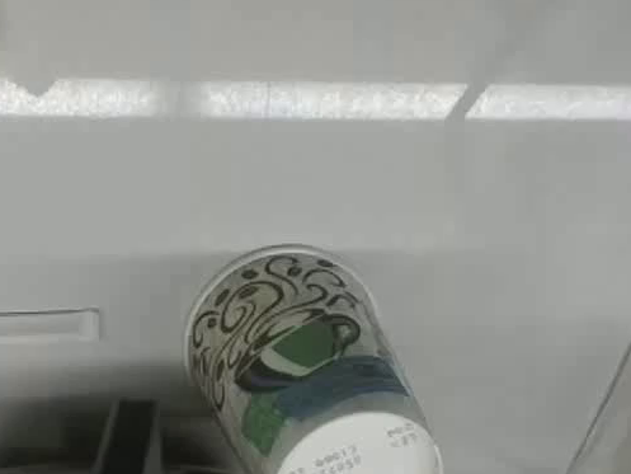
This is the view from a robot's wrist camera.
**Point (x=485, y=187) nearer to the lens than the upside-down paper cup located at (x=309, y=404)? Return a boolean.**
False

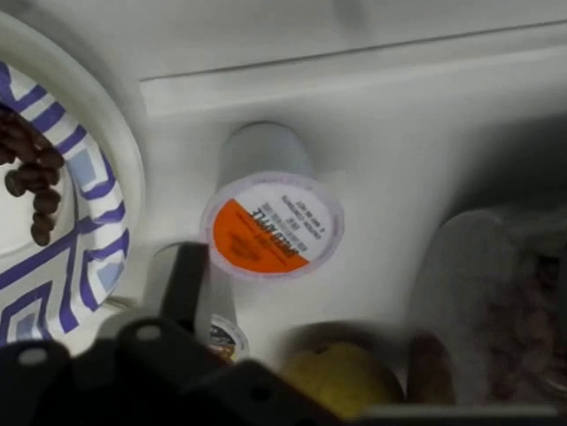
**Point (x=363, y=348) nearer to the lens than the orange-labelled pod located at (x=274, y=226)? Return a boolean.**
False

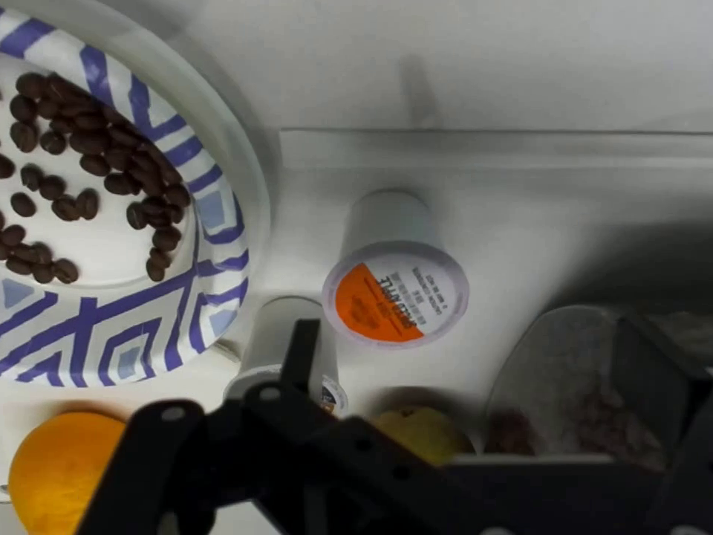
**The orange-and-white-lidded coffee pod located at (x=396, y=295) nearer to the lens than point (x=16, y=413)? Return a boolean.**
True

